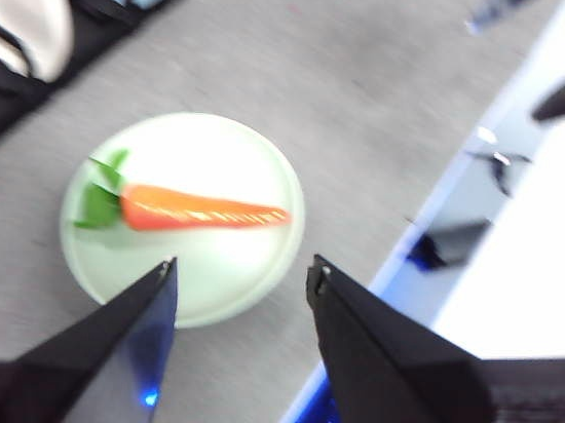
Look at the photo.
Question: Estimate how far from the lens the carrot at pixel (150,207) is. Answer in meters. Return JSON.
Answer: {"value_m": 0.402}

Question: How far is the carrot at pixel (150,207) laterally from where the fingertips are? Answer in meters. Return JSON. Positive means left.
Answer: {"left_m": 0.080}

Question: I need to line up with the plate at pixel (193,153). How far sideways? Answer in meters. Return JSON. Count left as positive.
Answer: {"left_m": 0.049}

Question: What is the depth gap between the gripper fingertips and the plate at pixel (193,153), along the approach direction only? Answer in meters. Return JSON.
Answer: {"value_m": 0.318}

